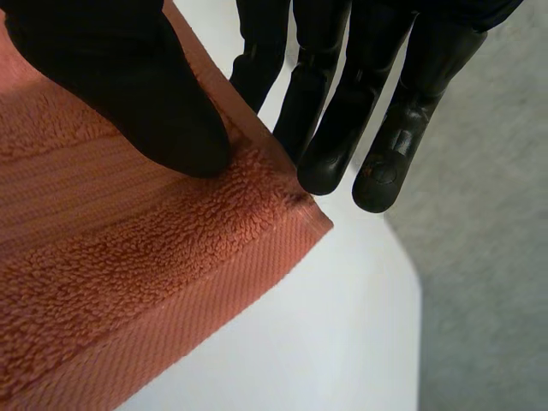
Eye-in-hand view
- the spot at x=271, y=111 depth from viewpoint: 43.9 cm
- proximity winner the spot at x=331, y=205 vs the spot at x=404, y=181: The spot at x=331, y=205
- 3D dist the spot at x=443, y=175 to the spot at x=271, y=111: 29.7 cm
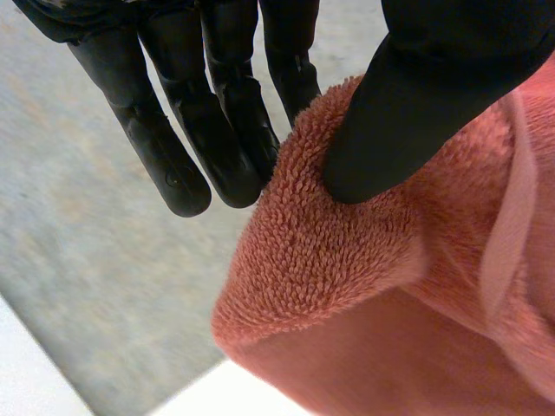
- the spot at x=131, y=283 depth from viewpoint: 64.1 cm
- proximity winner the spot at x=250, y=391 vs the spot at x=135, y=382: The spot at x=250, y=391
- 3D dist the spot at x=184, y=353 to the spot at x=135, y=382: 10.4 cm
